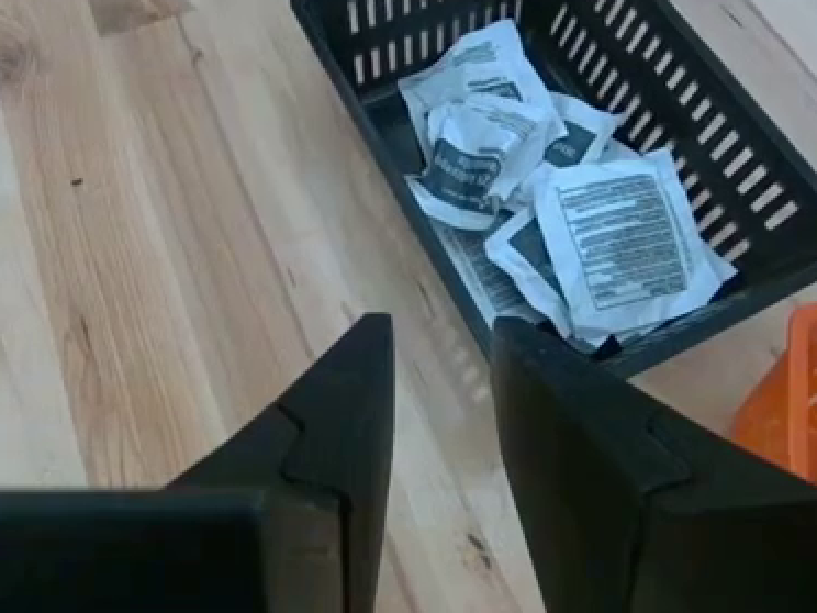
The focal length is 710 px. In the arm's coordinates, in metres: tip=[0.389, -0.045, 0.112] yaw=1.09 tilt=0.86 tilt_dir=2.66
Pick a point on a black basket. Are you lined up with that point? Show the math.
Black basket: at (574, 198)
Spot straight below the gripper: (410, 471)
Gap right in the image ≈ 0.055 m
Gap up in the image ≈ 0.083 m
Image right, in the arm's axes = (cos(yaw), sin(yaw)) = (cos(1.09), sin(1.09)) = (0.462, 0.887)
Image up, in the arm's axes = (-sin(yaw), cos(yaw)) = (-0.887, 0.462)
Move = gap right × image right + gap up × image up = 0.055 × (0.462, 0.887) + 0.083 × (-0.887, 0.462) = (-0.048, 0.087) m
Target = tip + move = (0.389, -0.045) + (-0.048, 0.087) = (0.341, 0.042) m
Length of the move = √((-0.048)² + 0.087²) = 0.099 m
Lined up (within 0.02 m)? 0.099 ≥ 0.02, so no
